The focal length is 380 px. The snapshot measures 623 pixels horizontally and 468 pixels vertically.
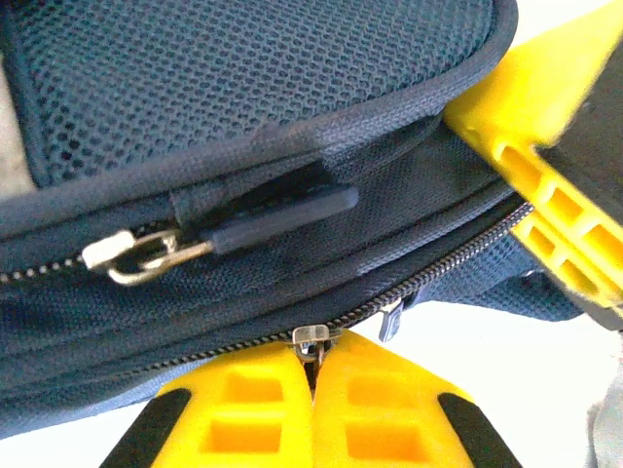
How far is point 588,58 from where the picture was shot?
71 millimetres

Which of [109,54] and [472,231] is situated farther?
[472,231]

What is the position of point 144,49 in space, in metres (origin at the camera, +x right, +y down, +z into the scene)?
(-0.032, -0.035, 0.073)

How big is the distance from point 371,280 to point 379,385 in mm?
25

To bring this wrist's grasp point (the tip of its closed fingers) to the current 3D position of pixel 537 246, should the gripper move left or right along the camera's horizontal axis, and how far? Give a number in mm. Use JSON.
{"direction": "right", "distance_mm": 58}

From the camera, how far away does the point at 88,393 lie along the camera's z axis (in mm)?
87

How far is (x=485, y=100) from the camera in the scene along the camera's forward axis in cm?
8.6

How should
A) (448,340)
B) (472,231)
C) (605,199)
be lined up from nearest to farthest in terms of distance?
(605,199) → (472,231) → (448,340)

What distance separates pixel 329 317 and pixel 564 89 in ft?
0.216

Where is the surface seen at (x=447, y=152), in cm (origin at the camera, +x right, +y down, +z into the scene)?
(3.4, -1.9, 9.3)

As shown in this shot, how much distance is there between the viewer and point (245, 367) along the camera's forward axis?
0.072 meters

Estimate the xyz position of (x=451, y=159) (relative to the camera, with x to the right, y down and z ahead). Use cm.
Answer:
(3.4, -1.8, 9.3)

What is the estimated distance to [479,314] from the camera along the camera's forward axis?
0.232 meters

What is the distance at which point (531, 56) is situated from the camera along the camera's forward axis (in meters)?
0.082

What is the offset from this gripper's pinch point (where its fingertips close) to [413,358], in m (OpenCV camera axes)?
(0.058, 0.042, 0.122)

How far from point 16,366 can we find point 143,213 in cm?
4.0

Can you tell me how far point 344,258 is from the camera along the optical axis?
86 millimetres

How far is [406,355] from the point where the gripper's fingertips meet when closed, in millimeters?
138

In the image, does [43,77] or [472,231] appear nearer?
[43,77]

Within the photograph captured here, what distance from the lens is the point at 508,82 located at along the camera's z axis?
84 millimetres

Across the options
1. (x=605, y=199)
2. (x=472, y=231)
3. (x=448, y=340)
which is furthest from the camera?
(x=448, y=340)

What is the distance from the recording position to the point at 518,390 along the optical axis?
23.5 cm

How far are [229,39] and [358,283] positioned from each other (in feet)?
0.191

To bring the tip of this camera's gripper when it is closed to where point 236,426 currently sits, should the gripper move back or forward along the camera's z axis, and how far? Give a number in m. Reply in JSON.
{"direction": "back", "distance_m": 0.036}

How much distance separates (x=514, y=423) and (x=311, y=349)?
21.7cm

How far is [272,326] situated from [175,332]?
2.0cm

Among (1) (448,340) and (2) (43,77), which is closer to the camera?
(2) (43,77)
